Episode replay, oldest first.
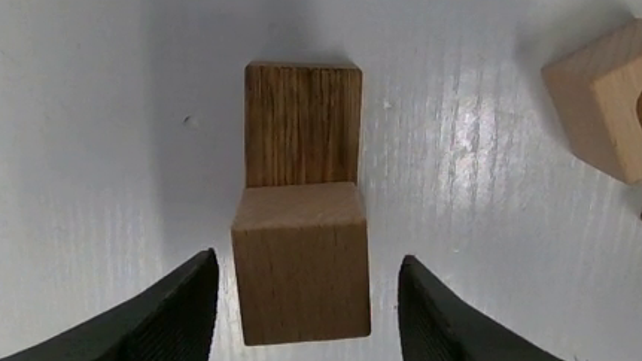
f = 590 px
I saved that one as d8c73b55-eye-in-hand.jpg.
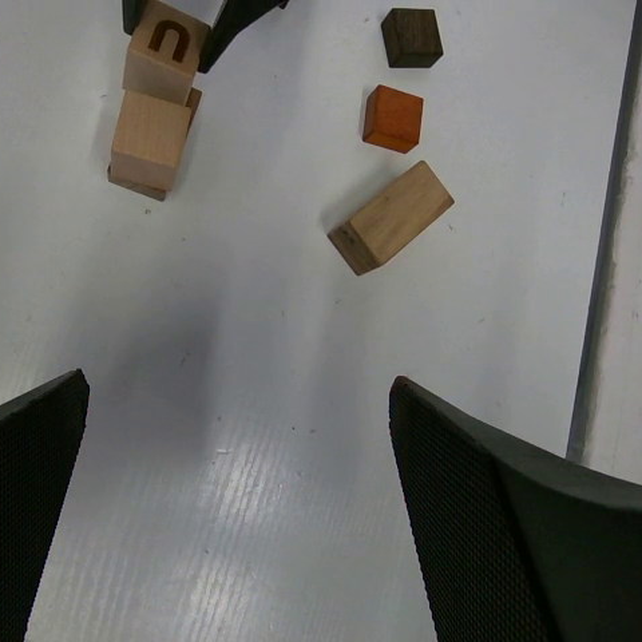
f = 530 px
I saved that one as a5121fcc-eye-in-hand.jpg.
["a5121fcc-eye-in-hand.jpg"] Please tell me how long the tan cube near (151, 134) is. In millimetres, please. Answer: Approximately 45 mm
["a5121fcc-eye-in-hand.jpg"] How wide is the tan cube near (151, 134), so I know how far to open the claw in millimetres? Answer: Approximately 29 mm
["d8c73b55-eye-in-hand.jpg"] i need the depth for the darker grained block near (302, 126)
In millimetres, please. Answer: Approximately 150 mm
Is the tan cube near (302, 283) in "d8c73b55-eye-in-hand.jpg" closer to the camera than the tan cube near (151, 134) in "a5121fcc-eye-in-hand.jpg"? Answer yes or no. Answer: Yes
